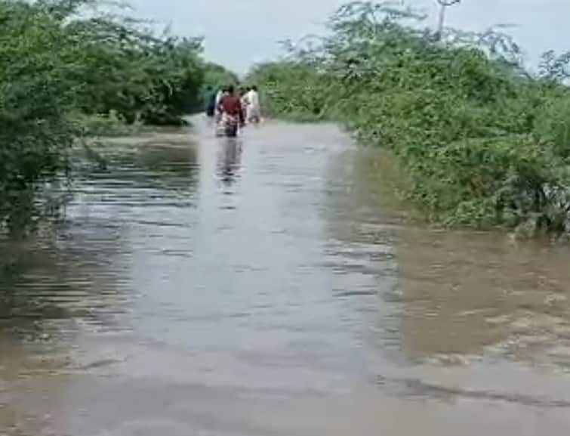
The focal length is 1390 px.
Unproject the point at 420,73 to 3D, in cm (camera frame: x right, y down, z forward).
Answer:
(184, -195, 1878)

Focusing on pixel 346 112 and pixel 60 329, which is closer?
pixel 60 329

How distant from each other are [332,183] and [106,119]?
145 inches

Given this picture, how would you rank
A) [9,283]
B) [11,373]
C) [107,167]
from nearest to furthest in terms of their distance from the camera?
[11,373]
[9,283]
[107,167]

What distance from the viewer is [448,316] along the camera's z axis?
1052 cm

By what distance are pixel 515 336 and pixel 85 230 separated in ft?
20.7

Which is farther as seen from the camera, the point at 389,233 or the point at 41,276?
the point at 389,233

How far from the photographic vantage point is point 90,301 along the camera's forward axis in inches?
422

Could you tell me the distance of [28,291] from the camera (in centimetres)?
1105

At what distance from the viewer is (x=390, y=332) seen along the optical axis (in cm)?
986

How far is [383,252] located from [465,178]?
2.71 meters

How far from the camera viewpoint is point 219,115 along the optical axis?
35.2 meters

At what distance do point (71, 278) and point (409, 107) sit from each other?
6.69 metres

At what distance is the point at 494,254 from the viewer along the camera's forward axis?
13.9 metres

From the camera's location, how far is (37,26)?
543 inches

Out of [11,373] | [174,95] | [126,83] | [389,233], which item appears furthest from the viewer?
[174,95]

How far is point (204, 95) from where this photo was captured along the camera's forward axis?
53.4 m

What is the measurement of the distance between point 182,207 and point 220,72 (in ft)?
147

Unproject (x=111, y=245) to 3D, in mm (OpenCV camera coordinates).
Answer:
(-1736, 272, 13867)

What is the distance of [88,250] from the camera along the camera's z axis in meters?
13.4

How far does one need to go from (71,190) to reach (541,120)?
5807 millimetres

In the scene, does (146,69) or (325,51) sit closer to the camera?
(325,51)

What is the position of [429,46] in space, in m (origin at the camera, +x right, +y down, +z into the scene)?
(2.15, -2.54, 20.59)
